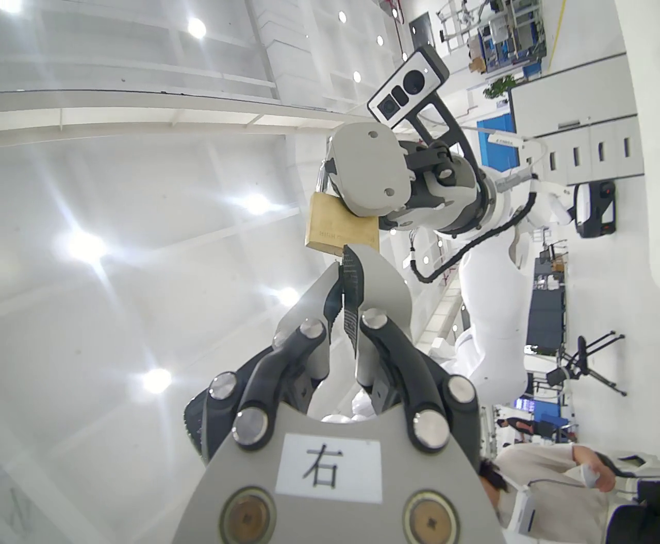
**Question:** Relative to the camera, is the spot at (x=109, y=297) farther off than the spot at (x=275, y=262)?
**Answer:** no

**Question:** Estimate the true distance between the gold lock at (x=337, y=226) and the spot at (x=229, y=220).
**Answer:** That's roughly 13.1 feet.

